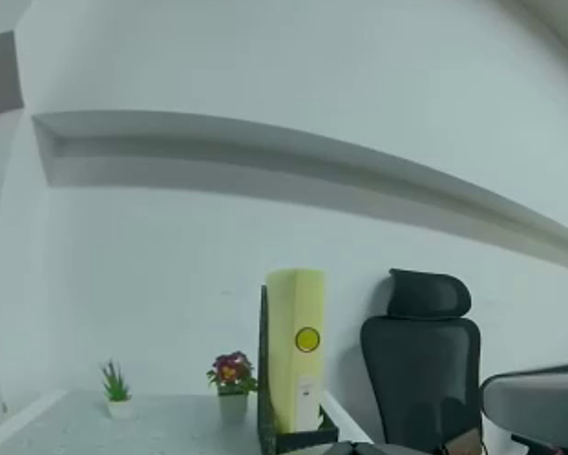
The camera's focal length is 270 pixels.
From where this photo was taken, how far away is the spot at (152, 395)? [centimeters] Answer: 64.0 centimeters.
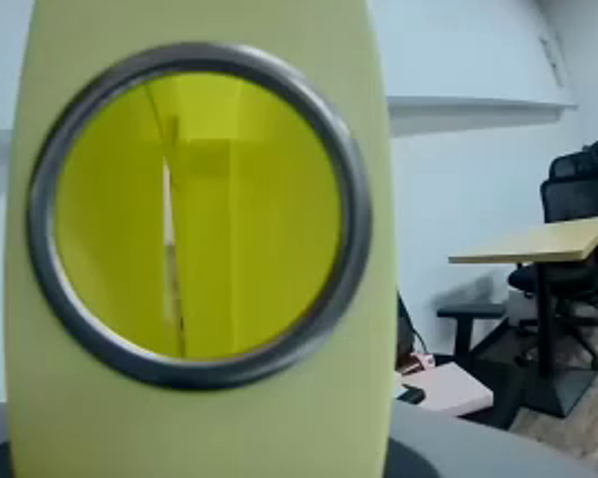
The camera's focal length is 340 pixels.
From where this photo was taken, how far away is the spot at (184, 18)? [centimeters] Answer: 4.9 centimeters.
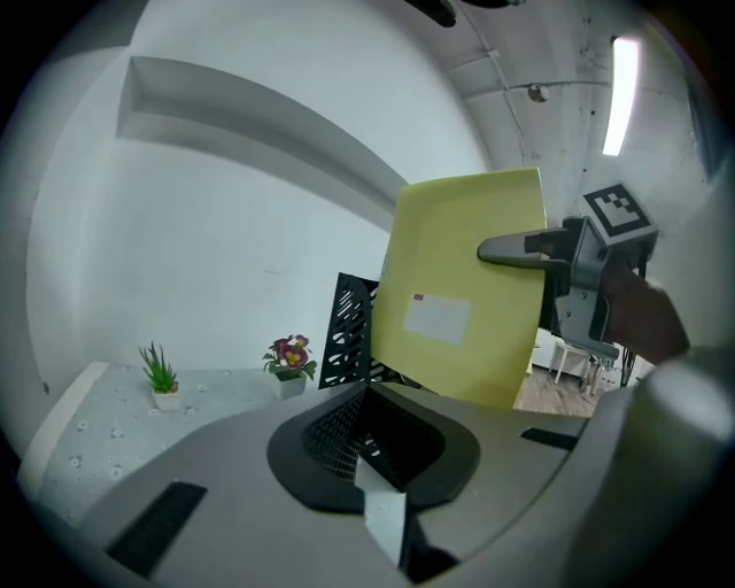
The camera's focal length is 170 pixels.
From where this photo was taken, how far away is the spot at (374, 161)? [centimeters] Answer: 51.0 centimeters.
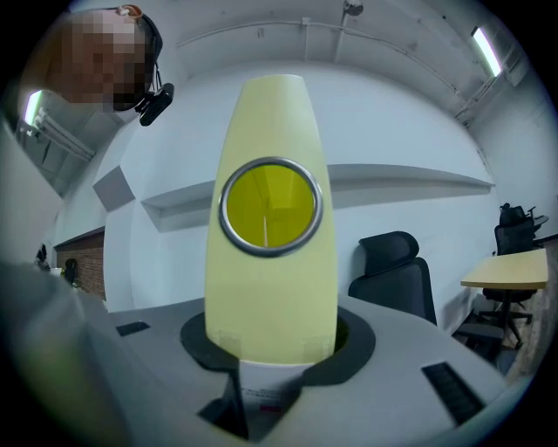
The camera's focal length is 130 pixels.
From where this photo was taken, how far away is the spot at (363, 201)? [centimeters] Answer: 64.4 centimeters.
